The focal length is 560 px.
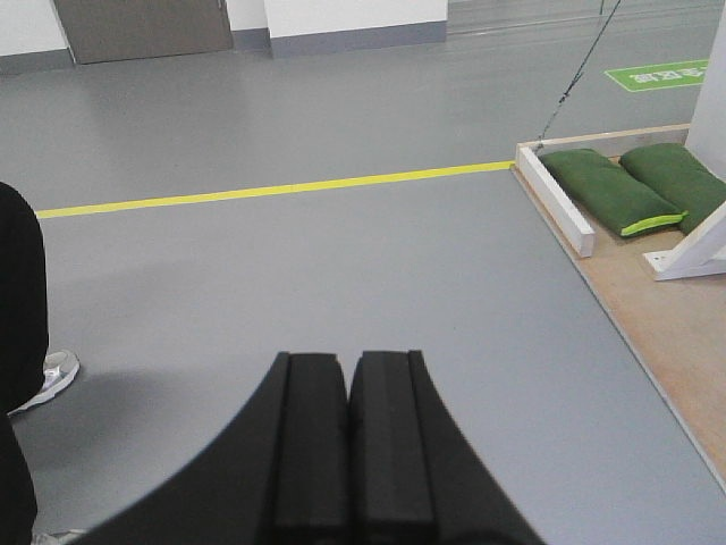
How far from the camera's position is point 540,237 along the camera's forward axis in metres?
1.586

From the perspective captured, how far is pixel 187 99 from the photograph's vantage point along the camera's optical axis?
2.716 m

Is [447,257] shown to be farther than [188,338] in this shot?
Yes

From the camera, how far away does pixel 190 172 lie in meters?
2.108

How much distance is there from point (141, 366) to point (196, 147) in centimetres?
117.3

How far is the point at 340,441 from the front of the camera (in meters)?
0.110

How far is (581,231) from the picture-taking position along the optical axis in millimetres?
1441

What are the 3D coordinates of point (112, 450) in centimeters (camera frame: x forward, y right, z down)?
(114.6, -47.8, 41.2)

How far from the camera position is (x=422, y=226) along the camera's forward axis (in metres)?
1.684

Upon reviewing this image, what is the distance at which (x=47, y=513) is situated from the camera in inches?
41.36

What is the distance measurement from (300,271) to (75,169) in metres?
1.188

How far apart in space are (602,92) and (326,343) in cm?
175.2

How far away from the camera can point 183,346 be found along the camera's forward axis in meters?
1.365

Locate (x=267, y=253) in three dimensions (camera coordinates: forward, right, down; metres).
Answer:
(1.640, -0.239, 0.020)

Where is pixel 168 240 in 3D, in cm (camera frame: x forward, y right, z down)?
(174.9, -56.0, -2.1)

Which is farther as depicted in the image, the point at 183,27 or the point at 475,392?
the point at 183,27

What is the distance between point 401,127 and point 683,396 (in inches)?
57.14

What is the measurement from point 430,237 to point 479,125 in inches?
30.47

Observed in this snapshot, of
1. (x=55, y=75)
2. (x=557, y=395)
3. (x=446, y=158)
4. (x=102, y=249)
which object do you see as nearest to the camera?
(x=557, y=395)

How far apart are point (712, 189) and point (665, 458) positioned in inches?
33.44

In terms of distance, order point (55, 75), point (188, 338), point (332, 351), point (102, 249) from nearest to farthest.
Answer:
point (332, 351), point (188, 338), point (102, 249), point (55, 75)

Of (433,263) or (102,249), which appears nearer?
(433,263)

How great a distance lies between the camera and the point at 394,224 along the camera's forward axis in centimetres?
170.9
